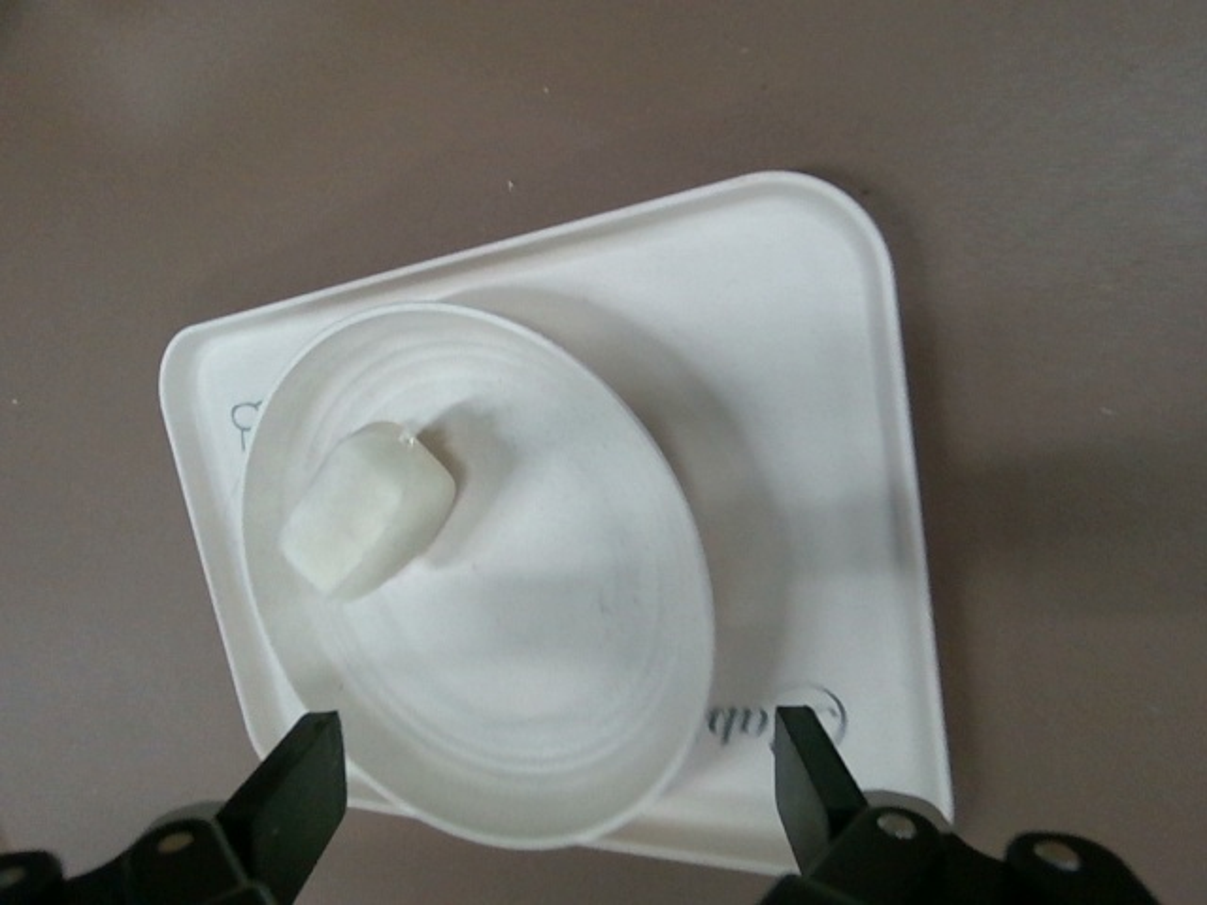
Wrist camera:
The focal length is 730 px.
To tow the bun closer to the centre of the photo, which side of it should the rope be tied to, left or right? Right
Placing a thin print of this photo face down on a lightbox and looking down through the paper, which side would the bun appear on: right or left? Right
